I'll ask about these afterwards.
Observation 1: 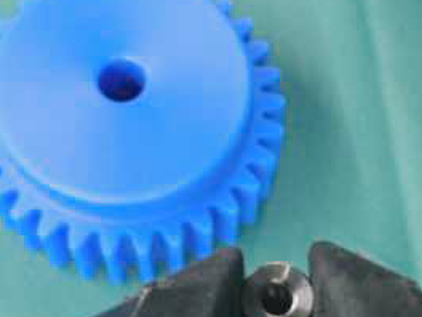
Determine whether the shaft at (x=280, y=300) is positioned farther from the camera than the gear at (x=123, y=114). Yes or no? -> no
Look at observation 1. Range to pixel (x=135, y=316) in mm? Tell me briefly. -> The camera sees pixel (x=135, y=316) at a depth of 116 mm.
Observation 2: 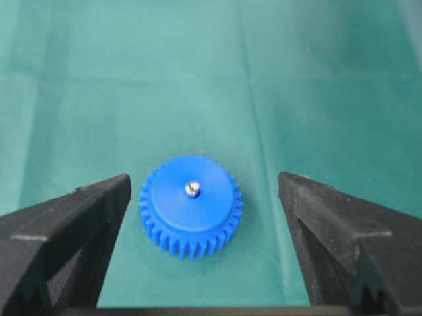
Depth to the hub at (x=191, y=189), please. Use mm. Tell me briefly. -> The depth of the hub at (x=191, y=189) is 369 mm.
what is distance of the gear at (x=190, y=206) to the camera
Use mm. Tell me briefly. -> From the lens, the gear at (x=190, y=206) is about 366 mm away.
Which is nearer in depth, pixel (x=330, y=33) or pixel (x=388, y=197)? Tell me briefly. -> Between pixel (x=330, y=33) and pixel (x=388, y=197), the one closer to the camera is pixel (x=388, y=197).
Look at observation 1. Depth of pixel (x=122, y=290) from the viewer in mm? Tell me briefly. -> Along the camera's viewing axis, pixel (x=122, y=290) is 306 mm out.
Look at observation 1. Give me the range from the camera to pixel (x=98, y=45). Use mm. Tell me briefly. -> Relative to the camera, pixel (x=98, y=45) sits at a depth of 291 mm.
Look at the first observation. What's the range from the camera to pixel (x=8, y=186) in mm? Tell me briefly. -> The depth of pixel (x=8, y=186) is 289 mm.
